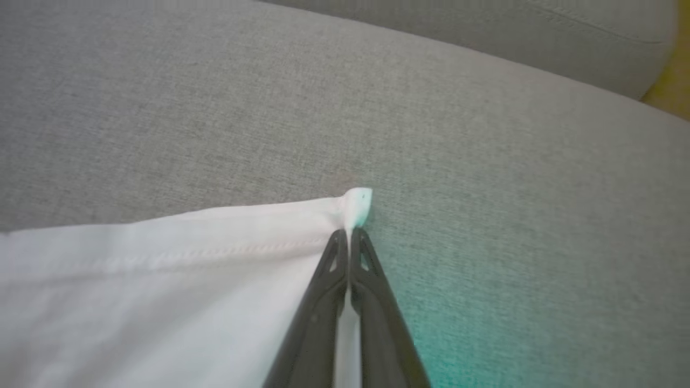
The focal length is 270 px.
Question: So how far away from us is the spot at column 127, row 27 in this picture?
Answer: 5.2 inches

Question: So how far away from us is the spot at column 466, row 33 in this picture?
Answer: 9.7 inches

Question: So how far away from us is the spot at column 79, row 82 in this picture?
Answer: 4.5 inches

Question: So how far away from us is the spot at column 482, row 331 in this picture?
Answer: 3.8 inches

